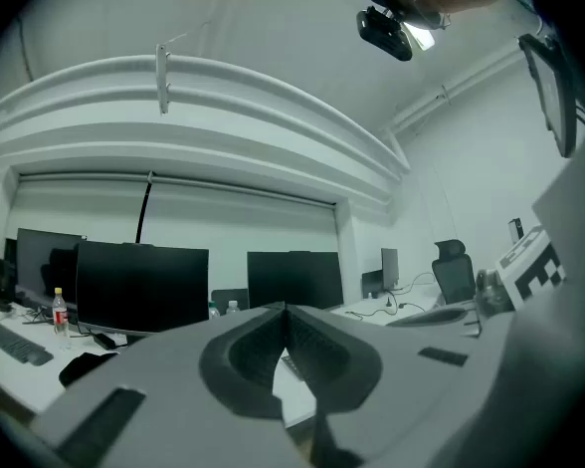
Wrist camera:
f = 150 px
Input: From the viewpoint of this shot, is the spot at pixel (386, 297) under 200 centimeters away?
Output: yes
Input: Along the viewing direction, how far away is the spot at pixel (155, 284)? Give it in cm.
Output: around 37.9 centimeters
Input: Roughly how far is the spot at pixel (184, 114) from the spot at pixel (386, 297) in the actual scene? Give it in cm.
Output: around 219.2 centimeters
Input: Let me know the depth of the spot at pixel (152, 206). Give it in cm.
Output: around 77.9 centimeters
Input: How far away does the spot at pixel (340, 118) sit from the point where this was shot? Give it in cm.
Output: around 84.0 centimeters
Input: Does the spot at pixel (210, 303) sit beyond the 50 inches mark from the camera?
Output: no
